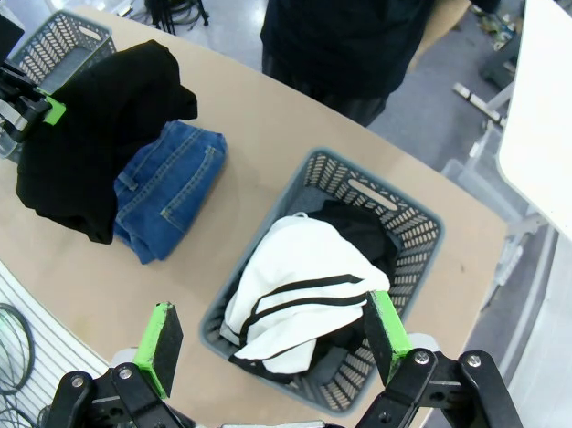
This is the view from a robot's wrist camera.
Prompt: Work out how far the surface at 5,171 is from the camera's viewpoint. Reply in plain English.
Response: 525 millimetres, roughly.

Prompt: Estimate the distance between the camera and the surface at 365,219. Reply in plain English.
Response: The camera is 480 millimetres from the surface at 365,219.

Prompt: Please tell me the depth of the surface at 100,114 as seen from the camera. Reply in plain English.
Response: Approximately 281 millimetres.

